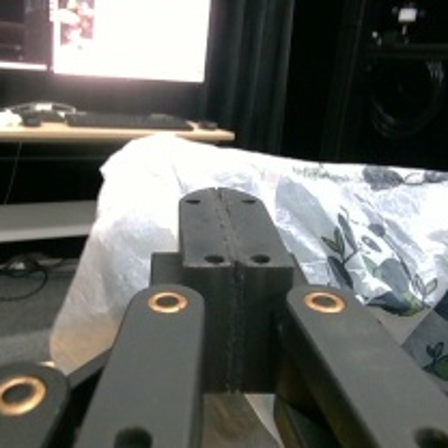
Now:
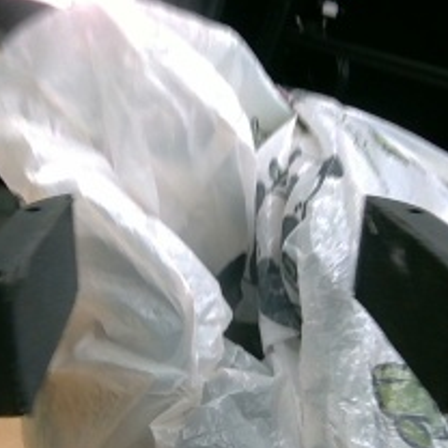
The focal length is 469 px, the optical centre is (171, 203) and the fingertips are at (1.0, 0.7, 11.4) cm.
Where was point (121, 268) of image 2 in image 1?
[117, 289]
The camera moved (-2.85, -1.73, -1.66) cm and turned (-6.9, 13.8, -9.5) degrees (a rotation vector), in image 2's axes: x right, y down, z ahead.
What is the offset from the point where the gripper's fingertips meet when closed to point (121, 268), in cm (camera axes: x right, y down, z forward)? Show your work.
Same point in image 1: (117, 289)
Lens distortion: small
Corrected for the turn = (117, 289) rotated by (6.9, -13.8, 9.5) degrees = (-11, 215)
Parallax in x = -11 - 121 = -132 px
Pixels from centre = -11 - 171 = -182 px
Depth = (focal length * move right - pixels from centre * move ahead) / parallax = (469 * (-2.85) - (-182) * (-1.66)) / (-132) = (-1336.65 - 302.12) / (-132) = -1638.77 / (-132) = 12.4 cm
Right of the camera = (x - centre x) * depth / focal length = (121 - 171) * 12.4 / 469 = -1.3 cm
Down from the camera = (y - centre y) * depth / focal length = (268 - 203) * 12.4 / 469 = 1.7 cm
From the fingertips = (right, down, depth) - fingertips = (-1.3, 1.7, 12.4) - (1.0, 0.7, 11.4) = (-2.3, 1.0, 1.0) cm
Between the fingers? maybe
